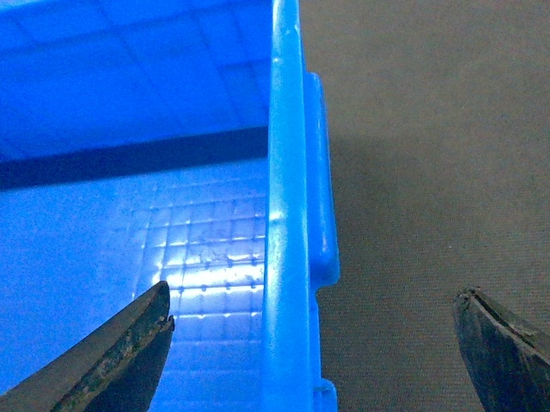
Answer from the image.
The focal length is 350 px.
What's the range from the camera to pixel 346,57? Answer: 42.0 centimeters
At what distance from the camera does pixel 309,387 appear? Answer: 9.4 centimeters
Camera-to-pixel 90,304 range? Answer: 29.8 centimeters
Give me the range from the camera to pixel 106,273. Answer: 31.4 centimeters
